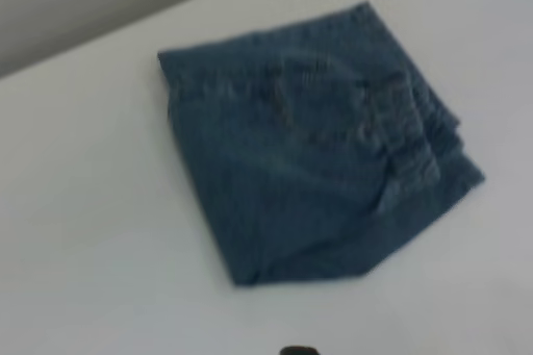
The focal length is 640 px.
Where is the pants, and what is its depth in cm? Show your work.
Pixel: (304, 151)
Edge pixels: (195, 189), (435, 94)
Span in the image = sqrt((435 - 195)^2 + (189 - 94)^2) = 258 px
True span ≈ 26.9 cm
Distance from the camera = focal length * true span / span in the image = 640 * 26.9 / 258 = 66.7 cm
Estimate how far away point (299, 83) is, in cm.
65.1
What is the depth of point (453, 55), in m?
0.705
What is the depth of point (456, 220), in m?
0.634
